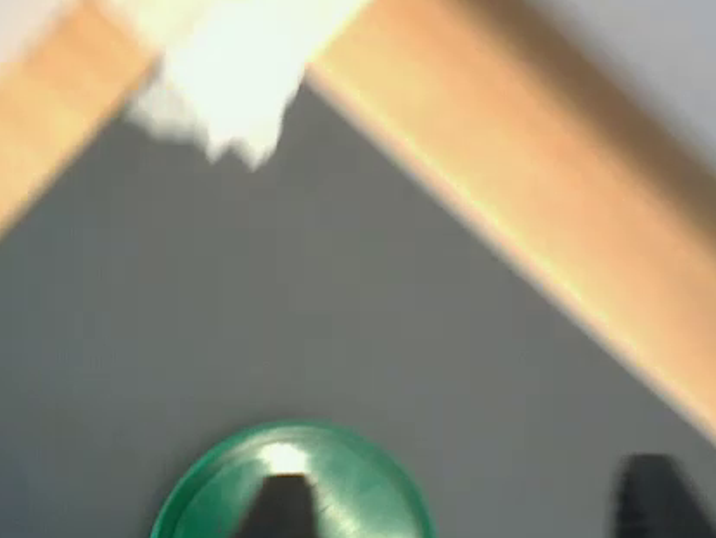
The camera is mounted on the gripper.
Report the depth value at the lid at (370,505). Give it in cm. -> 32.1 centimetres.
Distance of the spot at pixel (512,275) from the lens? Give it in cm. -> 33.7 centimetres.
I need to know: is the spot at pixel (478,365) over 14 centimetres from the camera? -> Yes.
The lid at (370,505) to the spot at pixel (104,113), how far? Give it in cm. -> 14.4 centimetres.
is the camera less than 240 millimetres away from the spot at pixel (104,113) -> No.
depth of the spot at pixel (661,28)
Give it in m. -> 0.300 metres.
